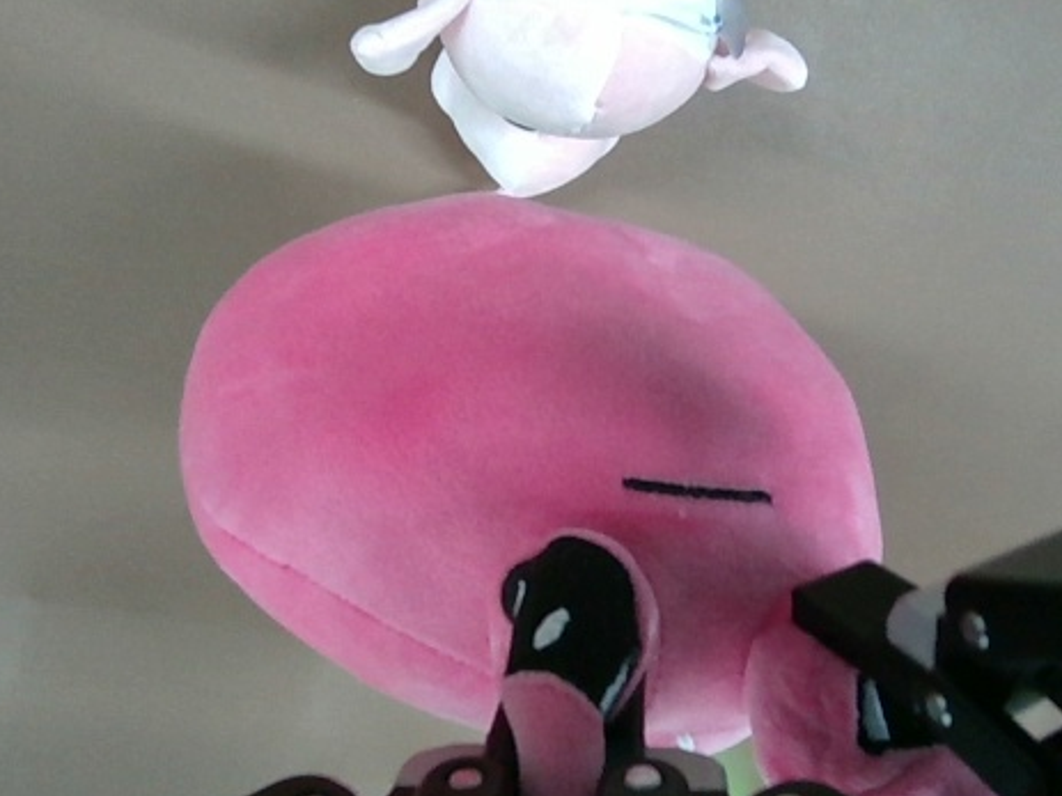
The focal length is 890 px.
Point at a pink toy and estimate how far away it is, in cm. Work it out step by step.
Location: (453, 386)
Endpoints: (335, 660), (868, 462)
Apparent size = √((868 − 335)² + (660 − 462)²) = 569 px
Real size ≈ 12.6 cm
Distance = focal length × real size / apparent size = 890 × 12.6 / 569 = 19.7 cm
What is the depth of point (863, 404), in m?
0.578
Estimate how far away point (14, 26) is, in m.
0.386
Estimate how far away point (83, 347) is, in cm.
44.5
